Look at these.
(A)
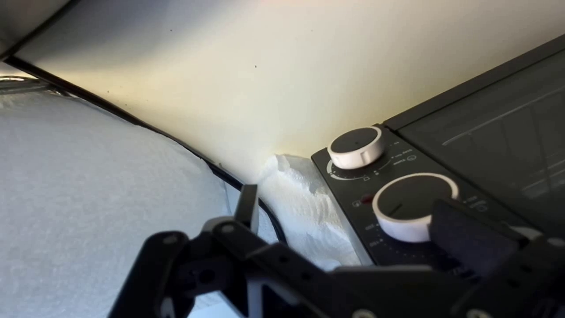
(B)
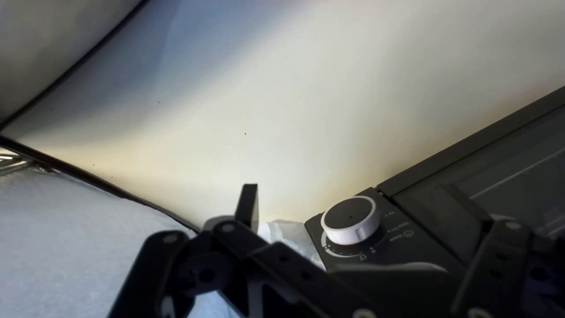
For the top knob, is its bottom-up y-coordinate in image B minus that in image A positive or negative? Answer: negative
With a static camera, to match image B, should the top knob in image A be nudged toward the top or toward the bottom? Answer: toward the bottom
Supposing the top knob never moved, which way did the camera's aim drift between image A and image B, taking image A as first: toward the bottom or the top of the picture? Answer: the top
